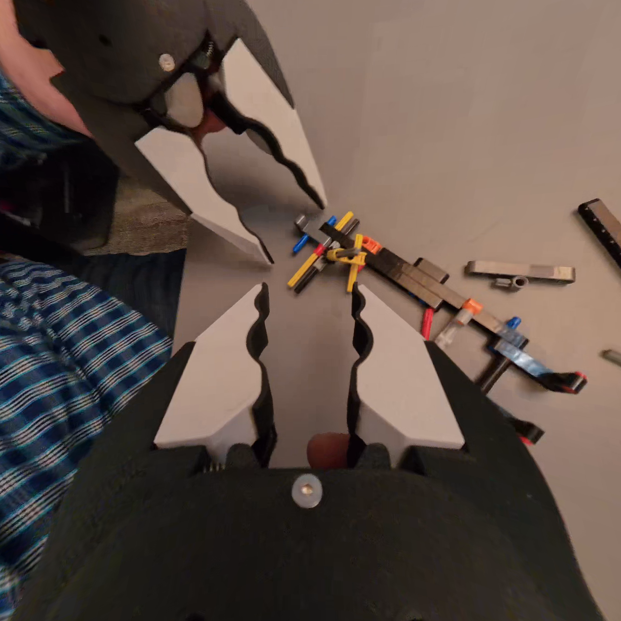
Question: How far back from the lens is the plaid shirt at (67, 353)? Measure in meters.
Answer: 0.218 m

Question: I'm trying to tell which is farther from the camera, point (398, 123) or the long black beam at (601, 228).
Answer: Point (398, 123)

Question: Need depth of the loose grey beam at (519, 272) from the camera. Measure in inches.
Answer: 6.2 in

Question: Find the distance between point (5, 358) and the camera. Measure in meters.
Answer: 0.176 m

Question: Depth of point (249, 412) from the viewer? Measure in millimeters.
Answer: 68 mm

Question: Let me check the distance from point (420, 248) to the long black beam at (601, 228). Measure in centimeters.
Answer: 9.8 cm

